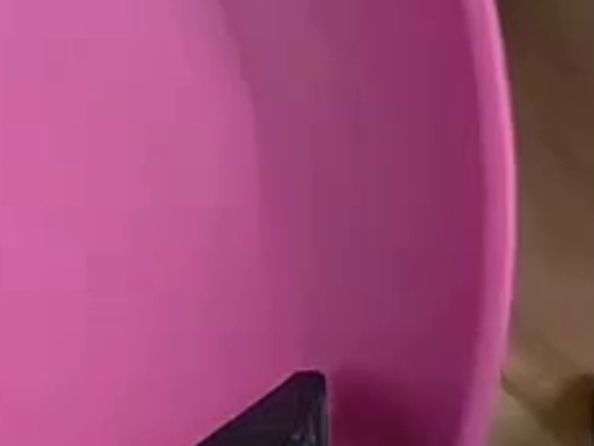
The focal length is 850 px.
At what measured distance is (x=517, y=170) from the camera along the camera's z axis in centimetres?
10.5

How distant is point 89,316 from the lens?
4.86 inches

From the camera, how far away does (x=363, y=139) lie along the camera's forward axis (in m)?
0.103

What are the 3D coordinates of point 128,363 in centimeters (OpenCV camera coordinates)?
(-2.3, 2.0, 12.2)

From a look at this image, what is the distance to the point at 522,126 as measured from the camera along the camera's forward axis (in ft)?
0.342

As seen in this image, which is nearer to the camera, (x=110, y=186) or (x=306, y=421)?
(x=306, y=421)

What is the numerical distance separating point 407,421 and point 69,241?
54 mm

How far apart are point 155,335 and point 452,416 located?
4.5 centimetres

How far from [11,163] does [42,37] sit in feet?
0.059

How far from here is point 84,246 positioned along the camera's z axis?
0.122 m

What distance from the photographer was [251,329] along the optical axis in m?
0.117

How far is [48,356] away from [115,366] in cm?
1.1

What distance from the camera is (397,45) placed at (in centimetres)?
9.6

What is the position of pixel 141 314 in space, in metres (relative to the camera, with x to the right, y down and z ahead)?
(-0.021, 0.013, 0.121)

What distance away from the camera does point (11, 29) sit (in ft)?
0.395

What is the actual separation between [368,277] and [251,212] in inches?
0.77

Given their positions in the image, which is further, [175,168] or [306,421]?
[175,168]

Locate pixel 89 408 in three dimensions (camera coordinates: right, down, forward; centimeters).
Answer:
(-2.9, 2.7, 12.5)

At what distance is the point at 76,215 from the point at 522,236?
0.202 feet

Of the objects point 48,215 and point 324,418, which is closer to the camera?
point 324,418

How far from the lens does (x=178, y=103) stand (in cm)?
11.6
